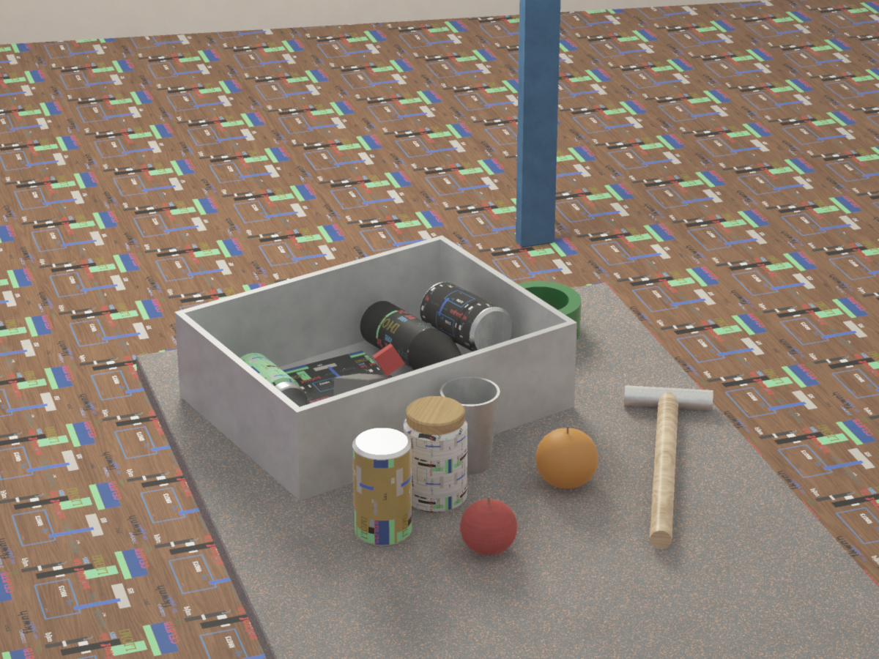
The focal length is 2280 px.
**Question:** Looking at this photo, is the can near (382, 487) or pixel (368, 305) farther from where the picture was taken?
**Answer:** pixel (368, 305)

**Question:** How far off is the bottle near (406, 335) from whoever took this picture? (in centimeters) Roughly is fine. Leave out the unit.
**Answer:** 290

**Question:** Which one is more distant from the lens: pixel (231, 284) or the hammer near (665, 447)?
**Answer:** pixel (231, 284)

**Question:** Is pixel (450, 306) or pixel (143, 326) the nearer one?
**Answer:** pixel (450, 306)

